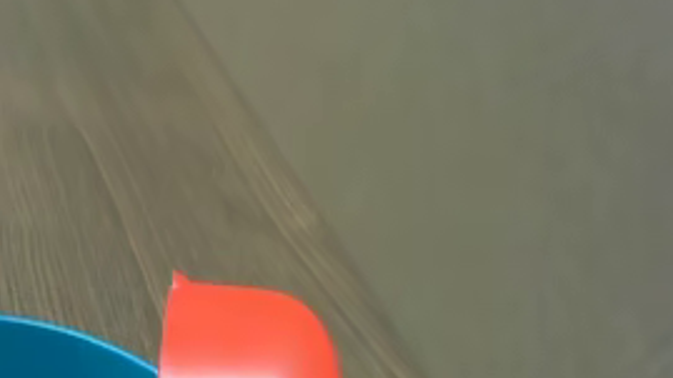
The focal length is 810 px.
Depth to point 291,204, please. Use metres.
0.615 metres or so.
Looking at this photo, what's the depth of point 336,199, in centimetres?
That's 60.5 centimetres.
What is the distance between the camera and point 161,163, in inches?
Close to 22.9 inches.
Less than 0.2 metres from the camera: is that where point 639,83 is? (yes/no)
no
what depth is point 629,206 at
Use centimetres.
That's 41.9 centimetres.
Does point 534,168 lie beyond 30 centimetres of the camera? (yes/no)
yes
